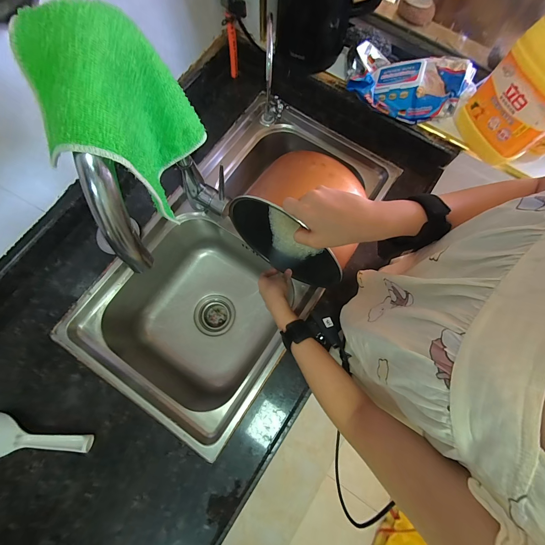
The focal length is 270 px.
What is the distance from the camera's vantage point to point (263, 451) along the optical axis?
465mm

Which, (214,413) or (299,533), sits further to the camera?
(299,533)

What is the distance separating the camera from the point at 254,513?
106.9 centimetres

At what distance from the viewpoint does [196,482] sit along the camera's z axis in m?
0.450

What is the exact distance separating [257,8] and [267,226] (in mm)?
475

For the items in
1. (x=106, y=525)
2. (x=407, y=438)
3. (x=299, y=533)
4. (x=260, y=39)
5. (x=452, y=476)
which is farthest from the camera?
(x=299, y=533)

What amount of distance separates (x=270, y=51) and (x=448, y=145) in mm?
422

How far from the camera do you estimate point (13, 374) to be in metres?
0.491

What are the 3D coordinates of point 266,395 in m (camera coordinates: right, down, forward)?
(-0.011, 0.226, 0.491)

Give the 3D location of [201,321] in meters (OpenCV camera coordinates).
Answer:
(-0.189, 0.132, 0.716)

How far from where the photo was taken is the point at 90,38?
0.179 meters

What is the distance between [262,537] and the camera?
3.426 feet

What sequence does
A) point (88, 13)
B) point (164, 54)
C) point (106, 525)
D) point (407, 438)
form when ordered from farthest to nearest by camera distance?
point (164, 54) → point (106, 525) → point (407, 438) → point (88, 13)

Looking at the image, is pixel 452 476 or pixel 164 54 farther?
pixel 164 54

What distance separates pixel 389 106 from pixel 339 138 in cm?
11.9

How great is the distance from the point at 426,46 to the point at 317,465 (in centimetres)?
139.7

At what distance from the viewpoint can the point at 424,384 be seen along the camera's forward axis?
206mm

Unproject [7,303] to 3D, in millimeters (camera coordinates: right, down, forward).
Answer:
(-513, 61, 518)

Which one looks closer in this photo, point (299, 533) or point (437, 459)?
point (437, 459)

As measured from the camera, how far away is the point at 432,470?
22.0 centimetres

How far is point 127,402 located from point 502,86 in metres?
0.867

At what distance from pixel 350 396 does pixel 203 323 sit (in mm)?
474

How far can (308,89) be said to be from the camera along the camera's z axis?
645mm
